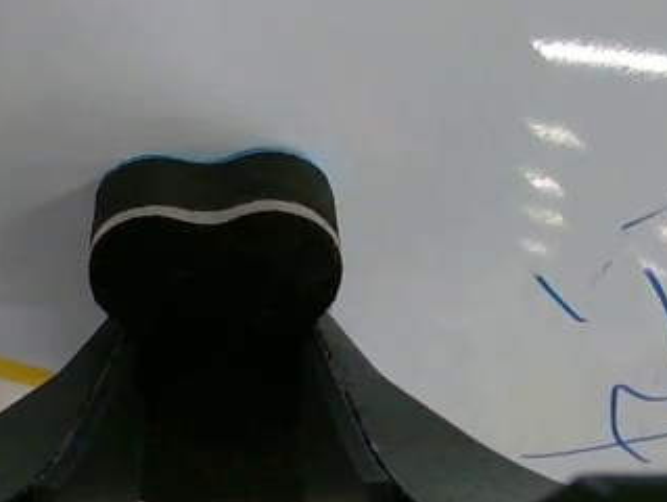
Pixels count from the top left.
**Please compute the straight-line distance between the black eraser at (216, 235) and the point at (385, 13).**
1.6 in

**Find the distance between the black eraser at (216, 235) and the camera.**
4.5 in

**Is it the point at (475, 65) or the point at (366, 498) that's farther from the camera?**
the point at (475, 65)

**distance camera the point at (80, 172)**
5.2 in

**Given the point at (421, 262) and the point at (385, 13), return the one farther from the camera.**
the point at (421, 262)

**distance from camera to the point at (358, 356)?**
4.7 in

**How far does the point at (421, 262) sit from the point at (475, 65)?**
1.7 in

